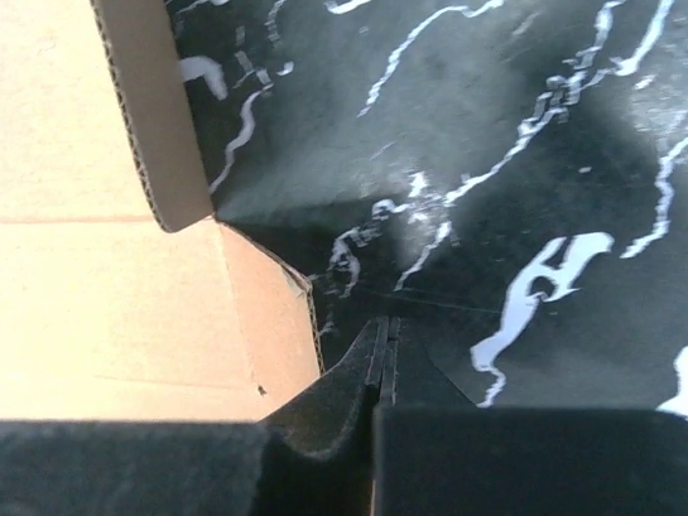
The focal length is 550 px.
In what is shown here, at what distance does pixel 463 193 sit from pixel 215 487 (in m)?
0.117

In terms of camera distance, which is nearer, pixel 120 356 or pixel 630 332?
pixel 630 332

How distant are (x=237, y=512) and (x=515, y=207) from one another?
4.61 inches

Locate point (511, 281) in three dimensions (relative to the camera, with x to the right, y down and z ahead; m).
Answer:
(0.045, 0.006, 0.142)

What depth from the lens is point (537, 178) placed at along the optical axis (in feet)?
0.427

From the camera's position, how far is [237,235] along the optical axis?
168 mm

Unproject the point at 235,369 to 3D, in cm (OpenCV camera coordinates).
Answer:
(-3.6, 3.7, 19.0)

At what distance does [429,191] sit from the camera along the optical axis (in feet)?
0.465

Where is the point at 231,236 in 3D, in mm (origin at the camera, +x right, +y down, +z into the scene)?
(-33, -6, 169)

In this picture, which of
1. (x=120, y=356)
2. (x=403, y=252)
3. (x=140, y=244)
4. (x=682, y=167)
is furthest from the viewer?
(x=120, y=356)

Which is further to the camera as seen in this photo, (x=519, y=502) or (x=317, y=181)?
(x=317, y=181)

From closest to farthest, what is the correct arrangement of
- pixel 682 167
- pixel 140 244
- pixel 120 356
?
pixel 682 167 → pixel 140 244 → pixel 120 356

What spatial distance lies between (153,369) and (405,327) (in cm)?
11.0

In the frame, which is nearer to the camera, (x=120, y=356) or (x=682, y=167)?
(x=682, y=167)

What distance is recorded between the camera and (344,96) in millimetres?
142

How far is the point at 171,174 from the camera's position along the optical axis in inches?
6.11

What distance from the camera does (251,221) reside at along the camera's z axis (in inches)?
6.49

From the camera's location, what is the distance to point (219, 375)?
193 mm

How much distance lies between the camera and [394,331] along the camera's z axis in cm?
13.1

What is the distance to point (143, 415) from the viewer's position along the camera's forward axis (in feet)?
0.702

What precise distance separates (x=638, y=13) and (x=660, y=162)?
0.109ft

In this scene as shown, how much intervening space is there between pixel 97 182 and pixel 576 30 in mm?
144
